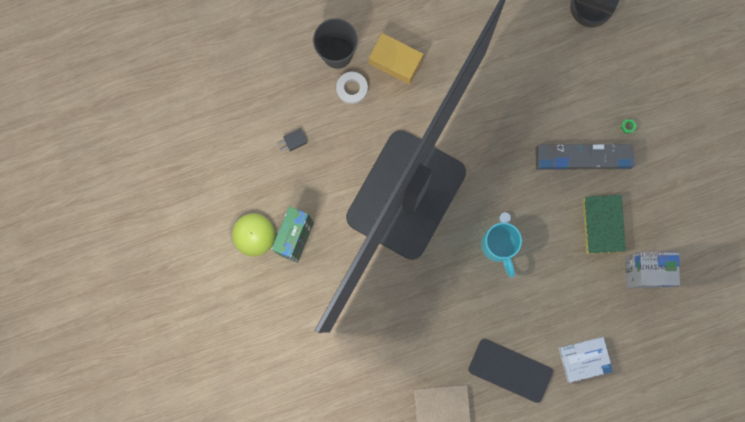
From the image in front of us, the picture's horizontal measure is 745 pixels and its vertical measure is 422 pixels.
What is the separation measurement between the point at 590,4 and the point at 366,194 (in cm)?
56.6

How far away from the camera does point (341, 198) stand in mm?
2224

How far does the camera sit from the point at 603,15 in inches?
87.49

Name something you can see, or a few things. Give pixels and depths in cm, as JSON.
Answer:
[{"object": "monitor", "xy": [386, 173], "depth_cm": 221.8}, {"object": "phone", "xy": [510, 370], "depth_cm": 217.7}]

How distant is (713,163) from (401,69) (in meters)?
0.647

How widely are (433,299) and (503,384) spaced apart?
0.213m

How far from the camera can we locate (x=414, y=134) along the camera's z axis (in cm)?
223.6

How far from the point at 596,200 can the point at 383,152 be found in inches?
16.84

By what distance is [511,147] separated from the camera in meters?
2.231

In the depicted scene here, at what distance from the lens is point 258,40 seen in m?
2.259

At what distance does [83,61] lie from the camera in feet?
7.406

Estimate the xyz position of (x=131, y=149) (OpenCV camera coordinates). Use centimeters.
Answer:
(-48.0, -12.3, 223.8)

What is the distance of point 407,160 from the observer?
222.0 cm

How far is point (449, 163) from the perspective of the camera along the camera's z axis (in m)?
2.219

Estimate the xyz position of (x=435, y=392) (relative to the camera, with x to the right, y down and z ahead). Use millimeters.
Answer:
(121, 349, 2159)
